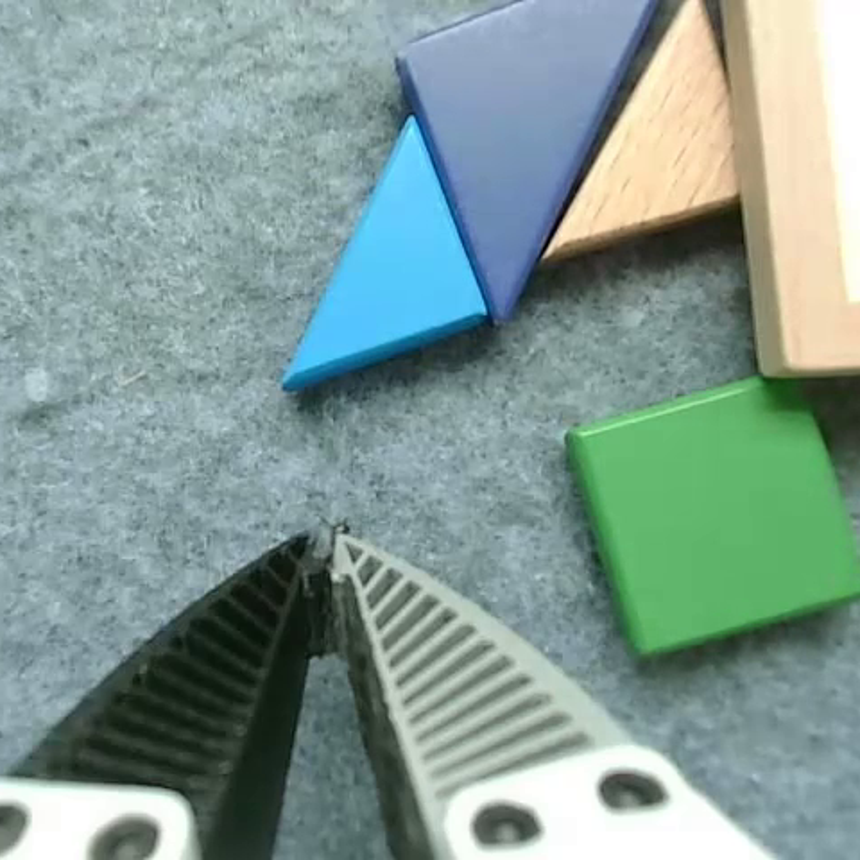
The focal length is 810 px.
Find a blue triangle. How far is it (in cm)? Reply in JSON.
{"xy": [402, 291], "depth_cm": 12.6}
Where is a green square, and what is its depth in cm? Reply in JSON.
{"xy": [724, 536], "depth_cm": 11.8}
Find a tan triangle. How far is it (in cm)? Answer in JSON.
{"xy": [660, 174], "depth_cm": 12.3}
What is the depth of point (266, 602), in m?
0.111
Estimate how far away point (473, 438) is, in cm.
13.2
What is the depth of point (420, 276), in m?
0.125
